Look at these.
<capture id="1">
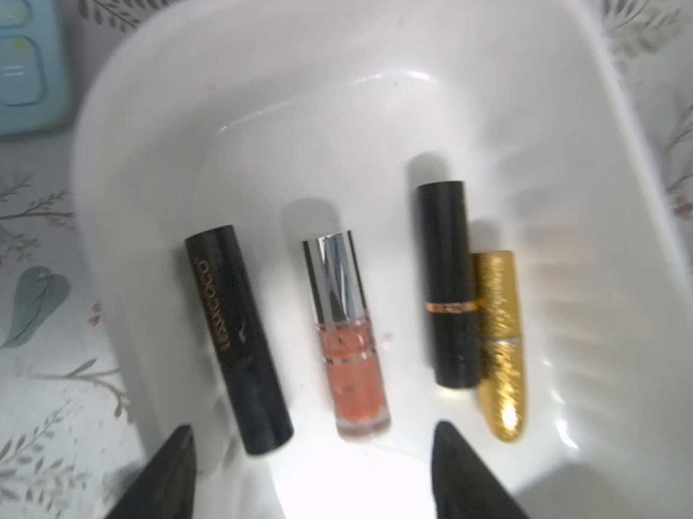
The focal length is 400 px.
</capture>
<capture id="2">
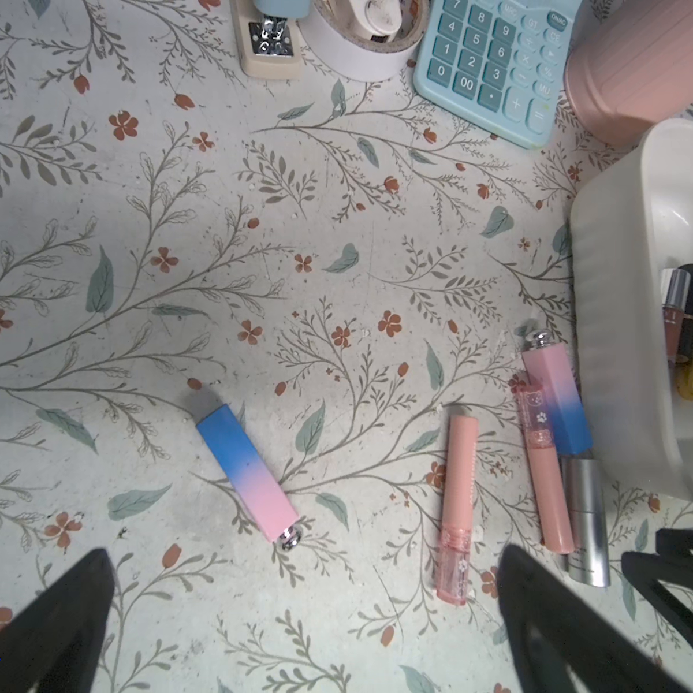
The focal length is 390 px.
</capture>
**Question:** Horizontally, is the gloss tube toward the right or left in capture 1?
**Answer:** Left

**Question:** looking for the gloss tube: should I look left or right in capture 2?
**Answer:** Right

